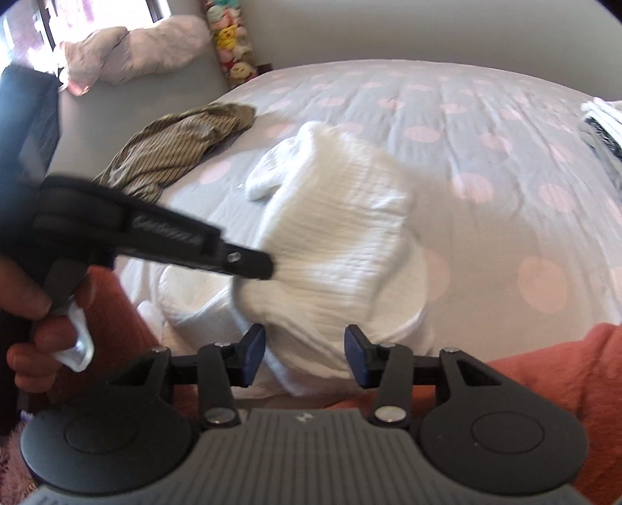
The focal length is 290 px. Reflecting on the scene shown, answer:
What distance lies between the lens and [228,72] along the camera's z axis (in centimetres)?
184.4

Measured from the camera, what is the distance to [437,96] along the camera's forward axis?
58.0 centimetres

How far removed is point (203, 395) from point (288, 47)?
91.39 inches

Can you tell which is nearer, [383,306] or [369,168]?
[383,306]

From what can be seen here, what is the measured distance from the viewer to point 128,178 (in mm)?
489

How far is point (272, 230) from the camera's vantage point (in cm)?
17.3

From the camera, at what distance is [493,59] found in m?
1.210

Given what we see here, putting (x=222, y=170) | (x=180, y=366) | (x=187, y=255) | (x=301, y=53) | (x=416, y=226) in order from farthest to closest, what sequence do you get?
(x=301, y=53)
(x=222, y=170)
(x=416, y=226)
(x=187, y=255)
(x=180, y=366)

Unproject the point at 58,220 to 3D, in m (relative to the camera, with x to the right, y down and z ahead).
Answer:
(-0.078, -0.013, 0.067)

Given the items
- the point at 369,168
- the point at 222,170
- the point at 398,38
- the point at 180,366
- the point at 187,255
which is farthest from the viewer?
the point at 398,38

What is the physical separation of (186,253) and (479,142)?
0.502 metres

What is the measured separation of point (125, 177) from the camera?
48.7 cm

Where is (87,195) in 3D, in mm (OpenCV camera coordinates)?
(-69, -21, 72)

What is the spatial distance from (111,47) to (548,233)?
1.653 meters

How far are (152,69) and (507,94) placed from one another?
1723 millimetres

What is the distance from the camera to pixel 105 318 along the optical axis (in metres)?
0.160

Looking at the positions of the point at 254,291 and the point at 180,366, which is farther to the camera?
the point at 254,291

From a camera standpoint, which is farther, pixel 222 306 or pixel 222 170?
pixel 222 170

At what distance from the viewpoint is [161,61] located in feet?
4.126

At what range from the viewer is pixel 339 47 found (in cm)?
161.7

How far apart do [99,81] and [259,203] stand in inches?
59.44

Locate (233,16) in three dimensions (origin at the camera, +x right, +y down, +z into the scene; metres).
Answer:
(-0.518, -1.761, 1.493)

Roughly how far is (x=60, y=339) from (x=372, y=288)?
16.0 cm
